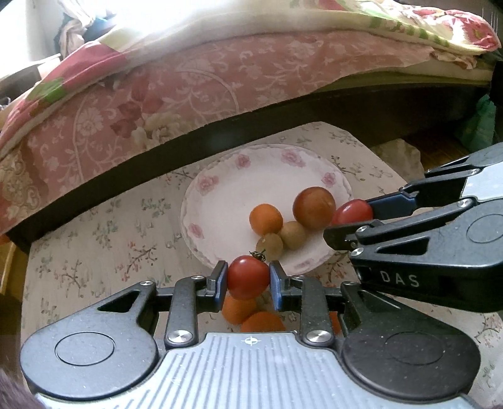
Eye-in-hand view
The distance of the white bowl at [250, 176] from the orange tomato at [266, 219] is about 8.9cm.
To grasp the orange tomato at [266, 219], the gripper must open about 3.2cm.
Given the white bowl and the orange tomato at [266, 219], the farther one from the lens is the white bowl.
